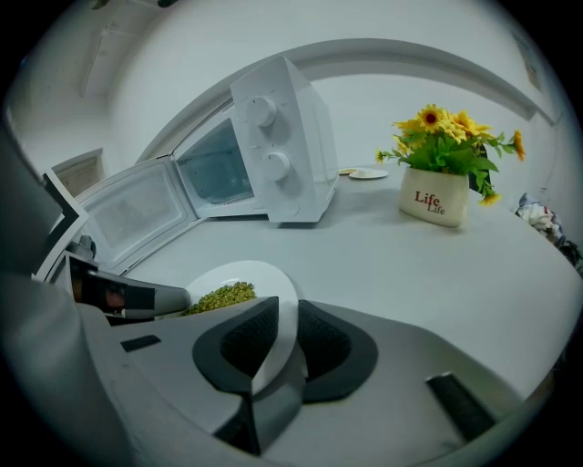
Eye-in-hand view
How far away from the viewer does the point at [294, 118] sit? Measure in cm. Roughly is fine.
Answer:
14 cm.
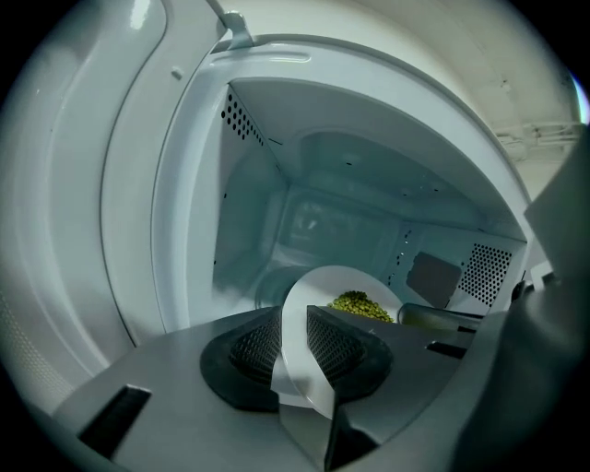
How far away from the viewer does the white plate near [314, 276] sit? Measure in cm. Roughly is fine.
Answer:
14 cm.
